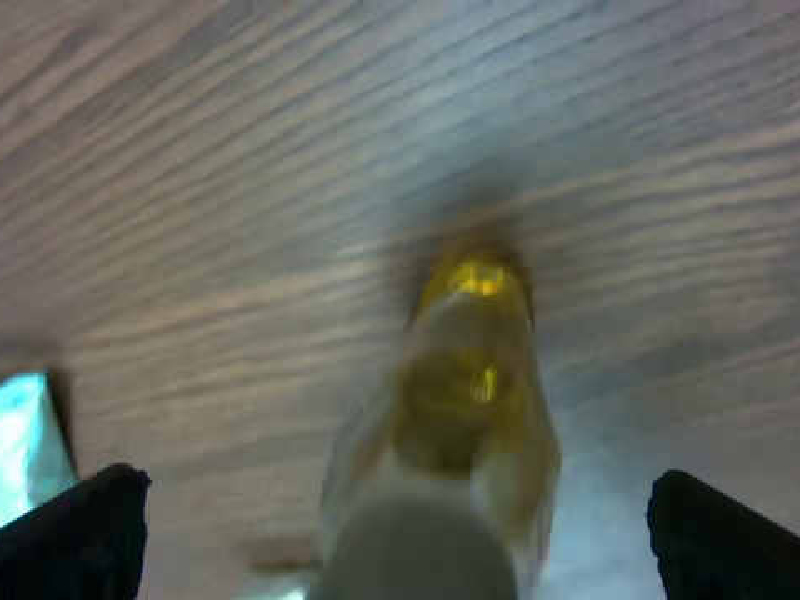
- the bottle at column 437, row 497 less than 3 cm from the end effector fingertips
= yes
